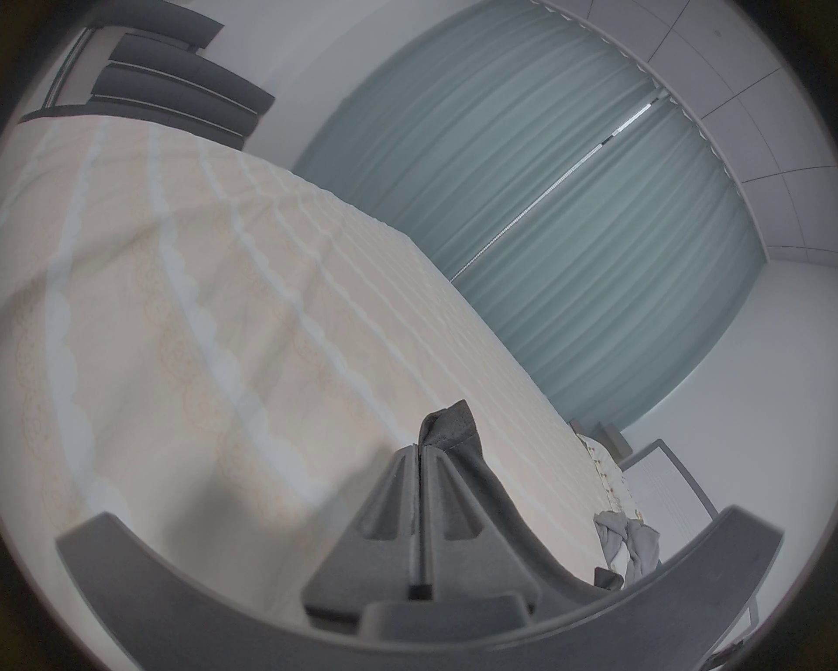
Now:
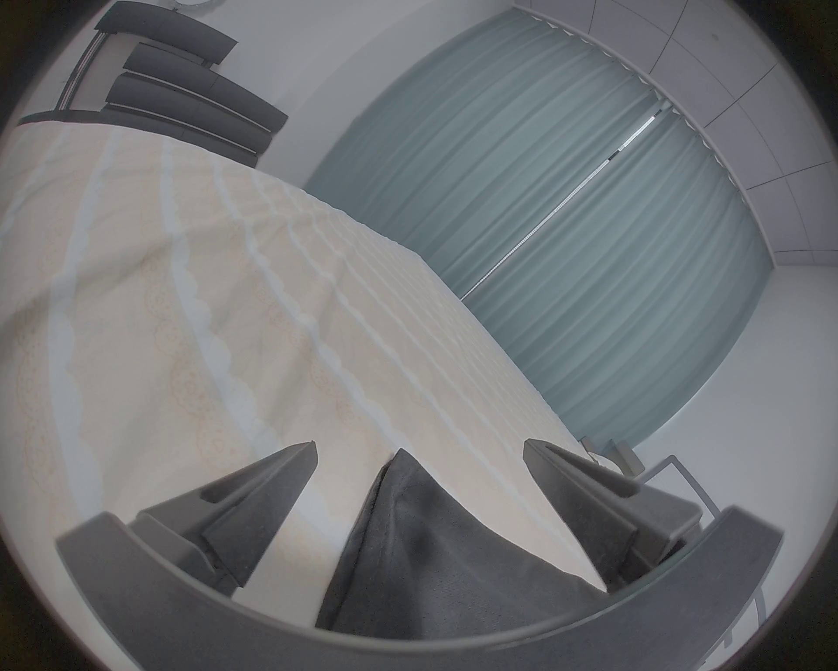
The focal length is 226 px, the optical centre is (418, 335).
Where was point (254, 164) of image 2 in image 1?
[241, 146]
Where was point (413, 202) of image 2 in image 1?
[403, 183]
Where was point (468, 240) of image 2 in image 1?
[458, 222]
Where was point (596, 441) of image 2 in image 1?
[585, 423]
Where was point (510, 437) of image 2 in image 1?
[495, 414]
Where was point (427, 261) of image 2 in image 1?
[417, 243]
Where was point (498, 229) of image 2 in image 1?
[488, 211]
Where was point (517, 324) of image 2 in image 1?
[507, 307]
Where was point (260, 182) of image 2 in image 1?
[246, 164]
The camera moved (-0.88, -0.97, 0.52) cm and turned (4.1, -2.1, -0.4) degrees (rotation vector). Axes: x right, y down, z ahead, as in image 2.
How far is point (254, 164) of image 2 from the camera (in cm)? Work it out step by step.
Same point in image 1: (241, 146)
Lens distortion: too large to triangulate
Depth by eye ≈ 113.0 cm
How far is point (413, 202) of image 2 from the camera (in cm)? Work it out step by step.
Same point in image 1: (403, 183)
Lens distortion: too large to triangulate
Depth by eye ≈ 133.4 cm
